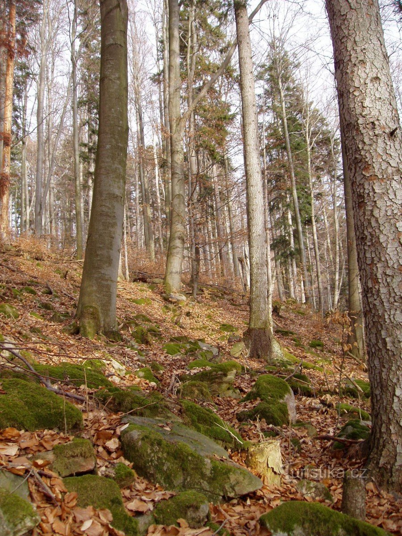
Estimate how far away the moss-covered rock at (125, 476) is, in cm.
270.5
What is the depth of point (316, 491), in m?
3.207
